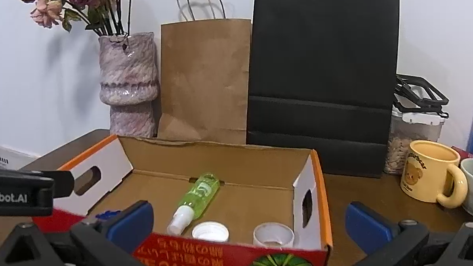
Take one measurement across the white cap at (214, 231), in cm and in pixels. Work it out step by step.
Real size: about 4.3 cm
Edges: (192, 229), (229, 233)
Size in pixels = sqrt((229 - 192)^2 + (233 - 229)^2) = 37 px
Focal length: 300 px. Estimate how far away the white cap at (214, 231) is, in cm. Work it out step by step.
Distance from the camera = focal length * real size / size in pixels = 300 * 4.3 / 37 = 34.9 cm
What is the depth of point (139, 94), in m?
0.581
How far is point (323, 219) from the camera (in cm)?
26.5
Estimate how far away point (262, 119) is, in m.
0.528
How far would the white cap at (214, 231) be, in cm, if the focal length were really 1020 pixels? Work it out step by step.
Distance from the camera = focal length * real size / size in pixels = 1020 * 4.3 / 37 = 118.5 cm
